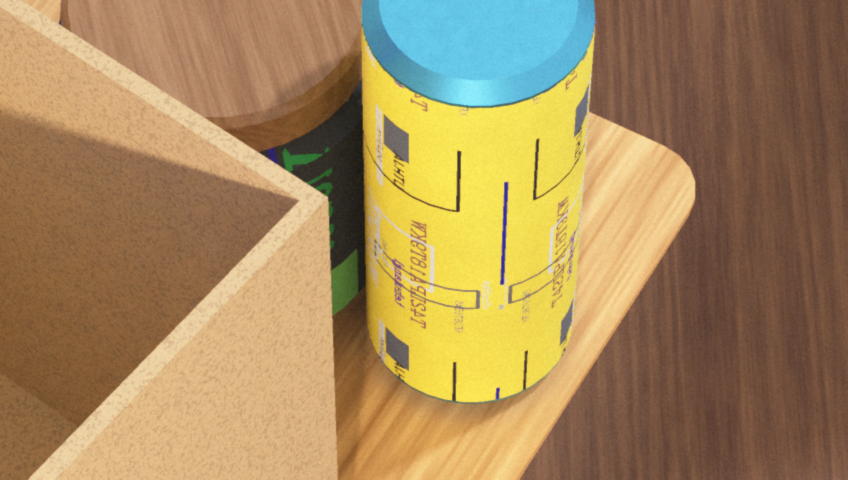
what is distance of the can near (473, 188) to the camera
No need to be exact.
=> 776 millimetres
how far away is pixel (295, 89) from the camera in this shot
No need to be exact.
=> 793 millimetres
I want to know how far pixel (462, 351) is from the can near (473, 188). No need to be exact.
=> 70 millimetres
